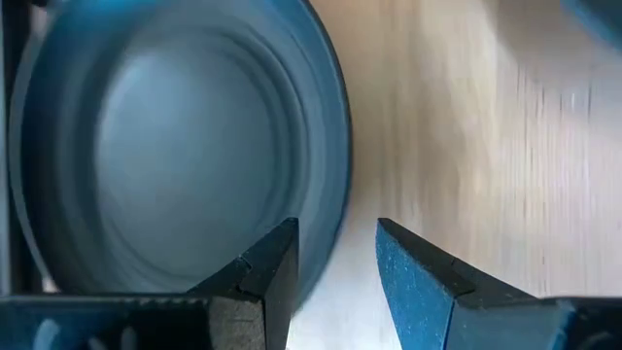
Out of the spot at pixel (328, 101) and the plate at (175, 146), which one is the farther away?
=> The plate at (175, 146).
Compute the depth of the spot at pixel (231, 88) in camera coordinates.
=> Roughly 15.8 centimetres.
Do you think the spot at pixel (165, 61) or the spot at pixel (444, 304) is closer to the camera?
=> The spot at pixel (444, 304).
